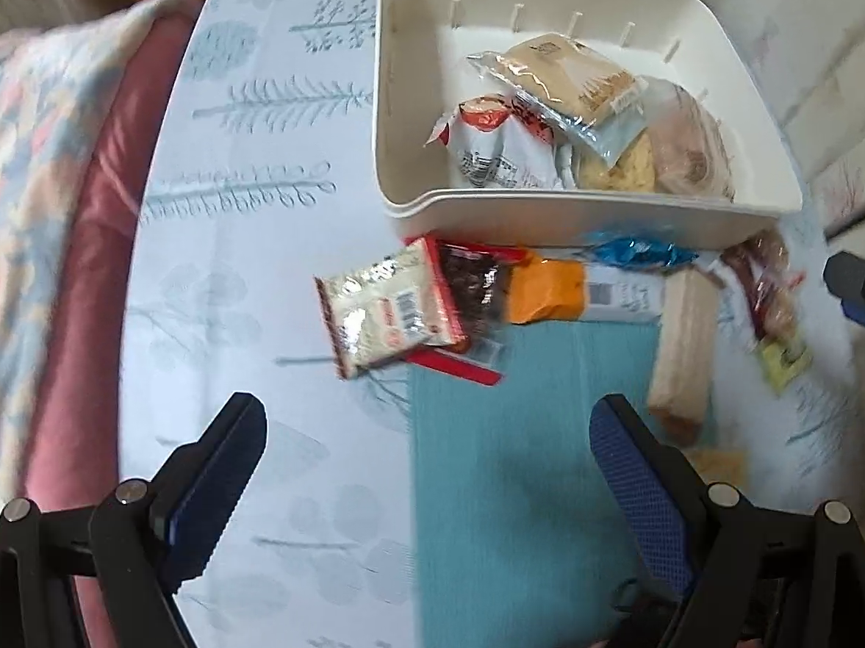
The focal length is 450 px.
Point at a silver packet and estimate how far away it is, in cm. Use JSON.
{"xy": [385, 312], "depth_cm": 26.4}
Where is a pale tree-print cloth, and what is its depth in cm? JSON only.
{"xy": [250, 191], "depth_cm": 31.5}
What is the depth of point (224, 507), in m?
0.083
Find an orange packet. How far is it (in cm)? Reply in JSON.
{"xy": [547, 290], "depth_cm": 28.6}
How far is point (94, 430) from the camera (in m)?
0.400
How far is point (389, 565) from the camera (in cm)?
23.8
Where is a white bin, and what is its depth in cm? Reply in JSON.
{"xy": [586, 211], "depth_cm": 24.8}
